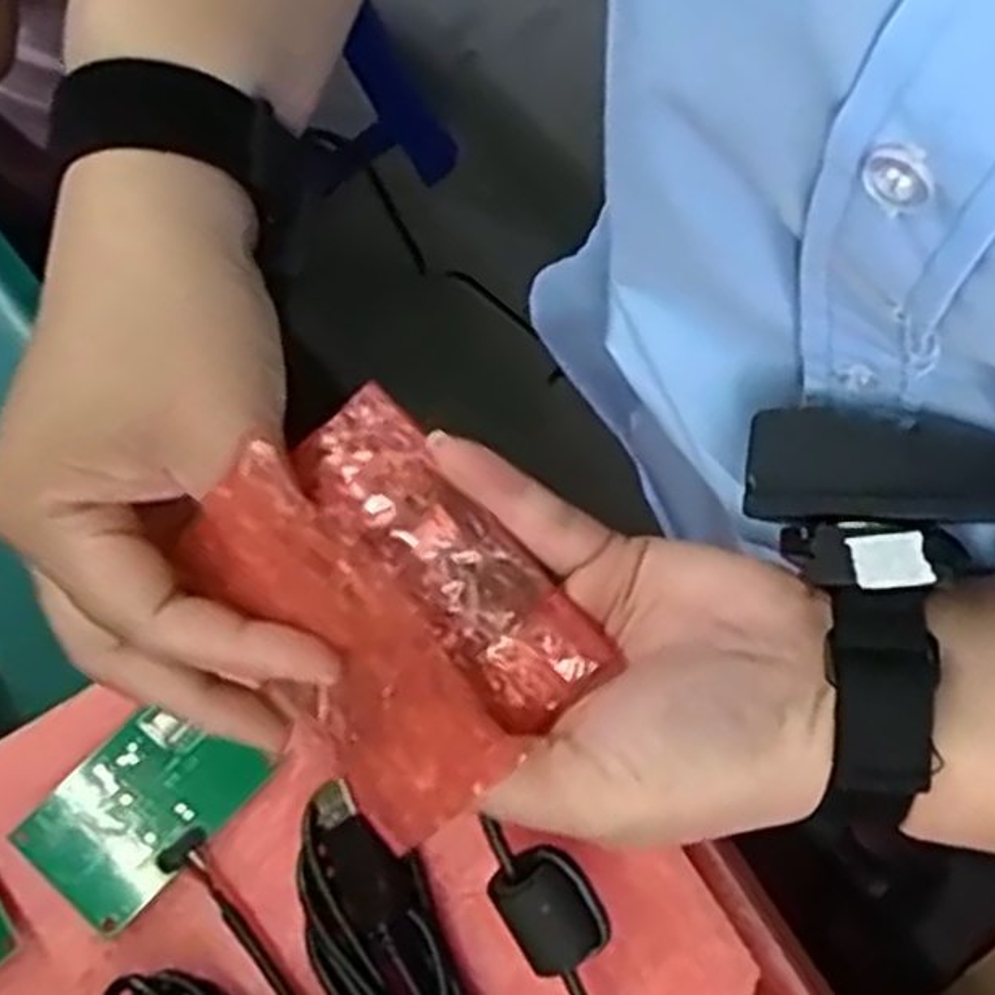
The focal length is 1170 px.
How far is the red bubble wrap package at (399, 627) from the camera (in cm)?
28.8
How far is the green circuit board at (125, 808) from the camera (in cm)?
35.7
